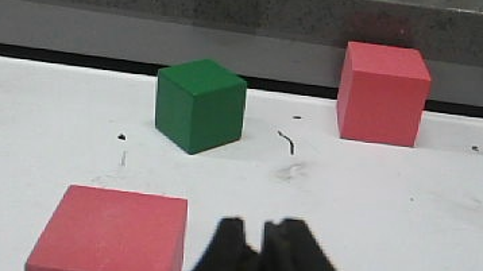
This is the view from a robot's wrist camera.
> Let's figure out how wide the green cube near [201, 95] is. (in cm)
It measures about 6.5 cm.
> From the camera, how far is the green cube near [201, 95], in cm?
45.6 cm, roughly.
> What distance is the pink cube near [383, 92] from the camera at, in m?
Roughly 0.502 m.
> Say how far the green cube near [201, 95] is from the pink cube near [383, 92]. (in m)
0.141 m
